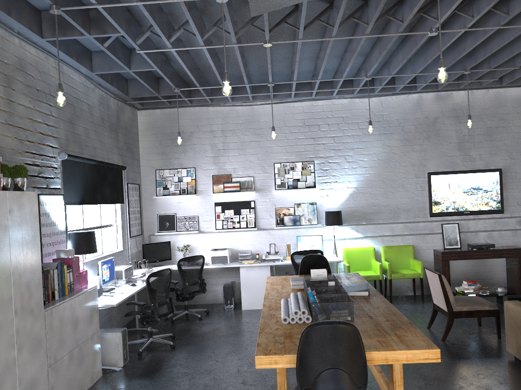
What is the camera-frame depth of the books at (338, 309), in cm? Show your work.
Opposite edges: (328, 309), (347, 309)
Actual span across the line of sight ≈ 15.1 cm
Span in the image = 347 - 328 = 19 px
Focal length ≈ 450 px
Depth = focal length * actual span / span in the image = 450 * 15.1 / 19 = 357.6 cm
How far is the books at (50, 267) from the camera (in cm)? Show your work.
Opposite edges: (54, 261), (59, 297)
Actual span across the line of sight ≈ 34.7 cm
Span in the image = sqrt((59 - 54)^2 + (297 - 261)^2) = 36 px
Depth = focal length * actual span / span in the image = 450 * 34.7 / 36 = 433.8 cm
